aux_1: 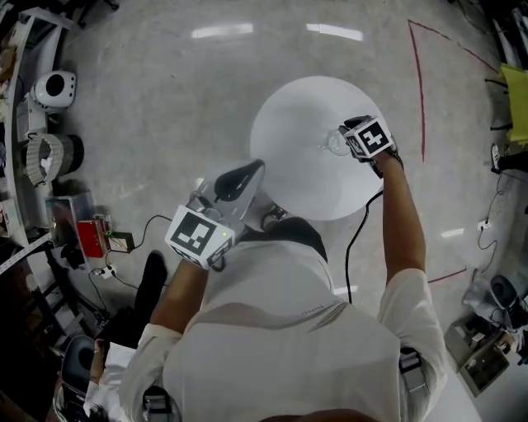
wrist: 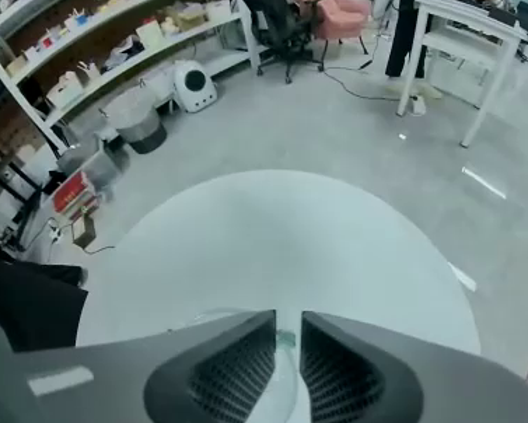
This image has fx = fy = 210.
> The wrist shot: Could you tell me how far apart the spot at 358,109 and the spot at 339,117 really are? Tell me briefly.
Roughly 0.19 meters.
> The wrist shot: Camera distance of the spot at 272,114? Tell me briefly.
I'd estimate 1.56 meters.
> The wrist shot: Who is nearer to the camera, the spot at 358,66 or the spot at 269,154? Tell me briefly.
Going with the spot at 269,154.
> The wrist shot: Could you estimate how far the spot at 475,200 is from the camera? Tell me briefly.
Its depth is about 0.86 meters.
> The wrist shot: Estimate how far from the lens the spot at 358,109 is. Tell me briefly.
I'd say 1.42 meters.
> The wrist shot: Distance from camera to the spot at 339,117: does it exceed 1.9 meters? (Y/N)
N
